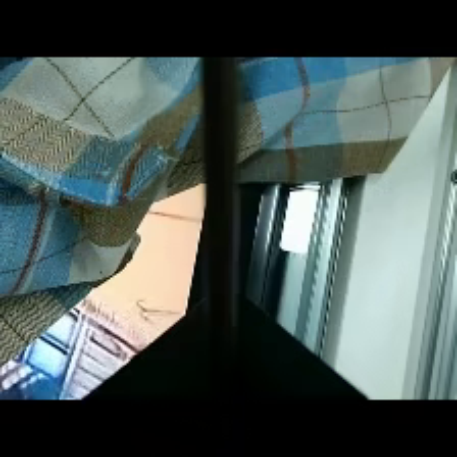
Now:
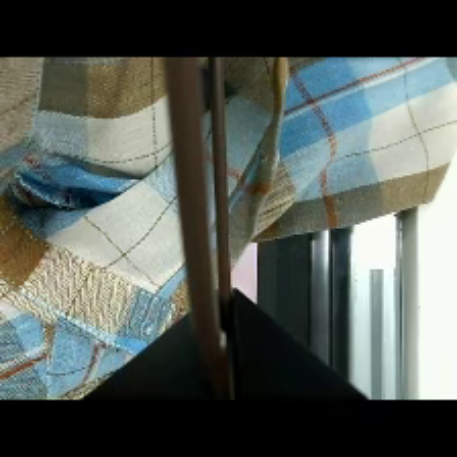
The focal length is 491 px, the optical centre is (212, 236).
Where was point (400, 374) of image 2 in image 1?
[323, 335]
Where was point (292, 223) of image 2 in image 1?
[253, 169]
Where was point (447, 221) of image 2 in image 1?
[387, 197]
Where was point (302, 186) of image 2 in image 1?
[271, 133]
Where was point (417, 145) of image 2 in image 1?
[382, 114]
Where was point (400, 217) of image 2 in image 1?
[348, 184]
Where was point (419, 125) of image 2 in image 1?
[387, 94]
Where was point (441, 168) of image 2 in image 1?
[400, 140]
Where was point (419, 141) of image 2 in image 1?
[384, 110]
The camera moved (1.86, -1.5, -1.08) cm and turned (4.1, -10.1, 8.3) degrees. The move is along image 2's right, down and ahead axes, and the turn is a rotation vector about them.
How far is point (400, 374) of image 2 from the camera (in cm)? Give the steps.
Same point in image 1: (323, 335)
Lens distortion: small
Without the rotation = (323, 335) rotated by (-4.1, 10.1, -8.3) degrees = (439, 354)
Parallax in x = 439 − 400 = 39 px
Pixels from centre = 439 − 212 = 227 px
Depth = (focal length × move right − pixels from centre × move ahead) / parallax = (491 × 1.86 − 227 × (-1.08)) / 39 = (913.26 − (-245.16)) / 39 = 1158.42 / 39 = 29.7 cm
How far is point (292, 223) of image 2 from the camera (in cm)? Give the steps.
Same point in image 1: (253, 169)
Lens distortion: small
Without the rotation = (253, 169) rotated by (-4.1, 10.1, -8.3) degrees = (334, 191)
Parallax in x = 334 − 292 = 42 px
Pixels from centre = 334 − 212 = 122 px
Depth = (focal length × move right − pixels from centre × move ahead) / parallax = (491 × 1.86 − 122 × (-1.08)) / 42 = (913.26 − (-131.76)) / 42 = 1045.02 / 42 = 24.9 cm
